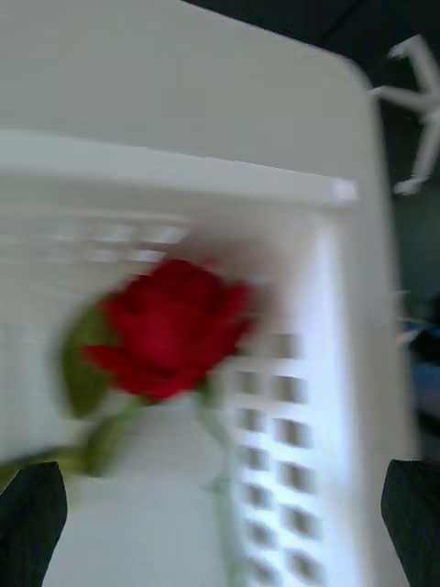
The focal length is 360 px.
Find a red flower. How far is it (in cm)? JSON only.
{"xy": [169, 331], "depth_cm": 16.9}
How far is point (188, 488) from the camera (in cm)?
23.6
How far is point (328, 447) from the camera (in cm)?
18.3
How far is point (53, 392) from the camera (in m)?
0.206
